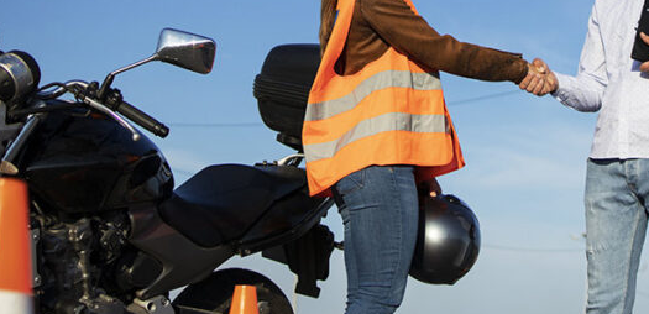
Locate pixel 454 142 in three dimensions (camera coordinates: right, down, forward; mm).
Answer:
(503, -55, 3923)

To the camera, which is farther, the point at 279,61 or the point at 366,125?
the point at 279,61

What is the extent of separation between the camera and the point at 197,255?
4117 mm

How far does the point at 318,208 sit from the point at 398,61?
1.03m

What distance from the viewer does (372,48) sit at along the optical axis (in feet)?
12.6

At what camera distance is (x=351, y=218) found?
3.74 meters

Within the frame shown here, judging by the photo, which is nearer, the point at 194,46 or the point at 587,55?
the point at 194,46

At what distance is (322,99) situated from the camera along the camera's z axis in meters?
3.90

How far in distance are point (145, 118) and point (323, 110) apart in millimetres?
663

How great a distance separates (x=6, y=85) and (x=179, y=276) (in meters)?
1.05

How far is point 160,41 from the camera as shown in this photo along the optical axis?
11.8 ft

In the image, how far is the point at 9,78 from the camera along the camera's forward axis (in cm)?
340

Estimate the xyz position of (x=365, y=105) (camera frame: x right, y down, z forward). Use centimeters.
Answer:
(15, -19, 377)

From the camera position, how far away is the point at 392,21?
3.74 m

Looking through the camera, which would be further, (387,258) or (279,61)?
(279,61)

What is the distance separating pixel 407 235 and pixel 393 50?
71 cm

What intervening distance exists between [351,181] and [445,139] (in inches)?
16.2

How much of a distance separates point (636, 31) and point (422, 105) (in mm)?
929

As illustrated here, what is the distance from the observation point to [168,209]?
403 cm

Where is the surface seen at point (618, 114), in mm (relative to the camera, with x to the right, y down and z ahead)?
(1168, -171, 3982)

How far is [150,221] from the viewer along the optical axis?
12.9ft
